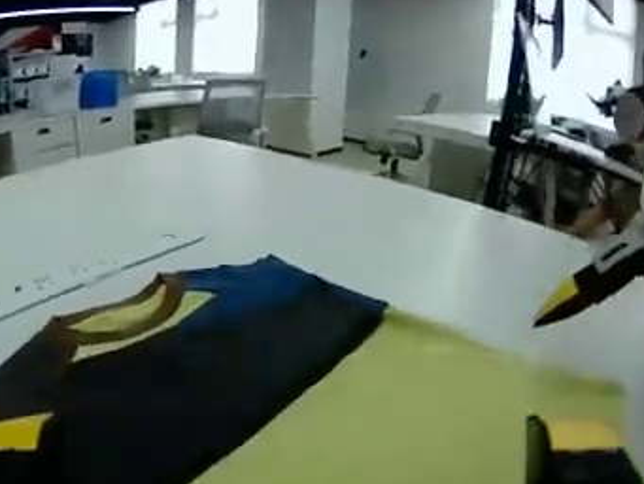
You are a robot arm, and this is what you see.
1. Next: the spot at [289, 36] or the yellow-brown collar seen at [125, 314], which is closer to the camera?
the yellow-brown collar seen at [125, 314]
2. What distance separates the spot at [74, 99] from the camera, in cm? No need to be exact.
approximately 201 cm
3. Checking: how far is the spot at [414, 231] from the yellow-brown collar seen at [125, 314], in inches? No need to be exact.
approximately 16 in
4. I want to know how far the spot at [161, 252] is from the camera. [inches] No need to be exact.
approximately 17 in
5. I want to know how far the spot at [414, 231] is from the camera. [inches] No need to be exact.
approximately 22 in
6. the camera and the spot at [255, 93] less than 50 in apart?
no
